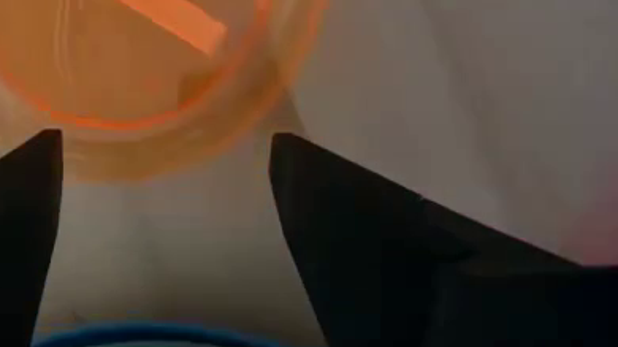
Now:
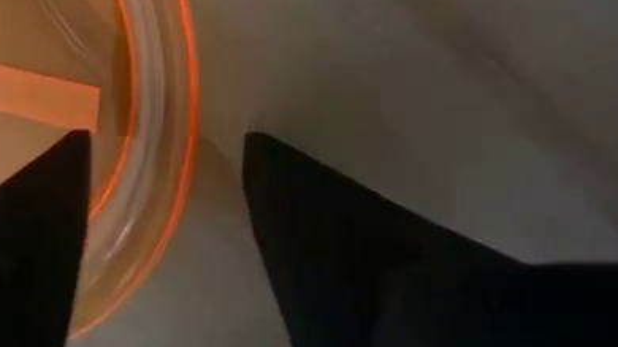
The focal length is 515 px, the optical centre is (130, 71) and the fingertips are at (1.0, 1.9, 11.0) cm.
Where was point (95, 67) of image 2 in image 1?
[232, 14]
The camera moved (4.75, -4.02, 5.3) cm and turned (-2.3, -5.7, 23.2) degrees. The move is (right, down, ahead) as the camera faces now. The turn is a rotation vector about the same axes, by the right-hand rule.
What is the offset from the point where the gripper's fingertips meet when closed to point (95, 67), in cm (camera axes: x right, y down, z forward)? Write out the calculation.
Match in image 1: (232, 14)
Lens distortion: small
Without the rotation = (232, 14) rotated by (2.3, 5.7, -23.2) degrees = (250, -55)
Shift in x = 250 − 95 = 155 px
Pixels from centre = 250 − 130 = 120 px
Depth = (focal length × move right − pixels from centre × move ahead) ÷ shift = (515 × 4.75 − 120 × 5.3) ÷ 155 = (2446.25 − 636) ÷ 155 = 1810.25 ÷ 155 = 11.7 cm
Right of the camera = (x − centre x) × depth ÷ focal length = (95 − 130) × 11.7 ÷ 515 = -0.8 cm
Down from the camera = (y − centre y) × depth ÷ focal length = (67 − 71) × 11.7 ÷ 515 = -0.1 cm
From the fingertips = (right, down, depth) − fingertips = (-0.8, -0.1, 11.7) − (1.0, 1.9, 11.0) = (-1.8, -2.0, 0.7) cm
Between the fingers? maybe
